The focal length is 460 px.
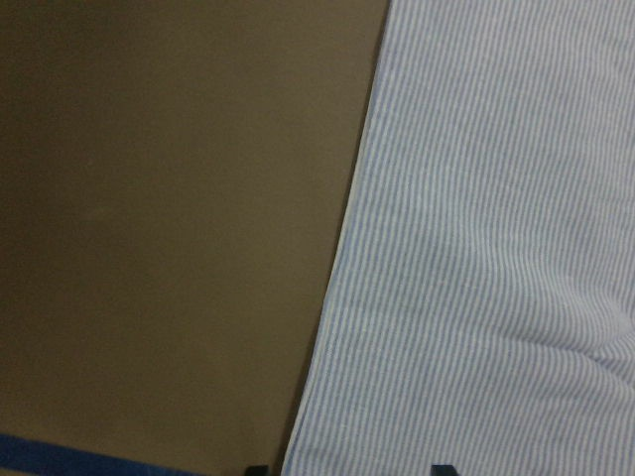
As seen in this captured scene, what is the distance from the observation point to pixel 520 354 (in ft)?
0.563

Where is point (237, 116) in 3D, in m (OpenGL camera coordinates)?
(-0.027, 0.042, -0.155)

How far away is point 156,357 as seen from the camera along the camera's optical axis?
14.7 centimetres

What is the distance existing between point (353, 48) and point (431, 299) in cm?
9.4

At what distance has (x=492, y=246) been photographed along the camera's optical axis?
6.72 inches

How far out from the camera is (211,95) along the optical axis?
15.3 centimetres

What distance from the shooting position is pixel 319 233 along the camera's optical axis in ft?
0.523

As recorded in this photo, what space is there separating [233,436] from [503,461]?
99 mm

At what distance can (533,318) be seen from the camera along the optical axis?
0.170 m

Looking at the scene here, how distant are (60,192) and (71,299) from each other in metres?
0.033

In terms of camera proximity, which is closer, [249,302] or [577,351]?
[249,302]

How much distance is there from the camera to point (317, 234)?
6.28 inches

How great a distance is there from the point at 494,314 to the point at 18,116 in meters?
0.172

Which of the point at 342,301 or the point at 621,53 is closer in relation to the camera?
the point at 342,301

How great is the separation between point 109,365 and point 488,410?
5.21 inches

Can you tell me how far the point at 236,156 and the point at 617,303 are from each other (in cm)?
16.1

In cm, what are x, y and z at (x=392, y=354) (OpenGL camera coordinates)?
(2.6, -4.0, -16.3)

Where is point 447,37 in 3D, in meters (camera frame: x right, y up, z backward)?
(0.048, 0.076, -0.171)

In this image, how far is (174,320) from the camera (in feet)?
0.488

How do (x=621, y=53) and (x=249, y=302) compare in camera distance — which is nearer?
(x=249, y=302)

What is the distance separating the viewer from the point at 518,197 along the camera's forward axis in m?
0.176
